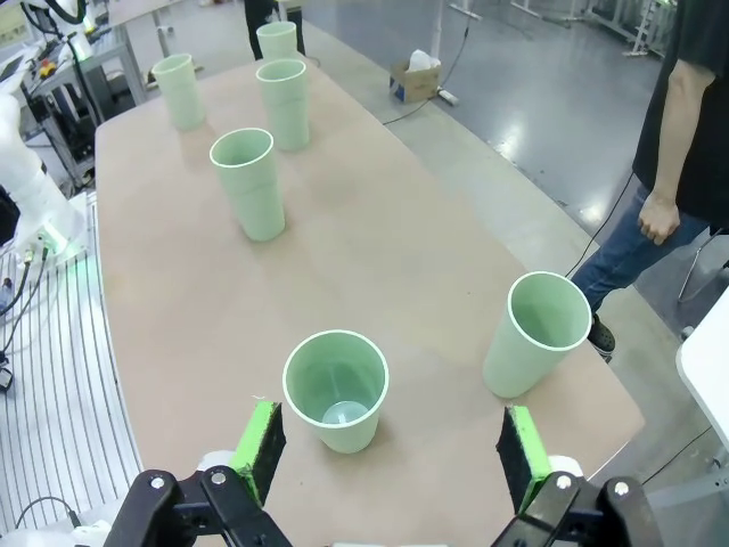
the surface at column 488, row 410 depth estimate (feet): 1.5
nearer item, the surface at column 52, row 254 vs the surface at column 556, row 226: surface at column 52, row 254
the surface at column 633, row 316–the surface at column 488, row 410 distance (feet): 5.0
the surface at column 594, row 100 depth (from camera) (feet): 7.9
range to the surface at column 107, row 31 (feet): 6.3
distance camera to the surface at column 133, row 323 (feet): 1.8
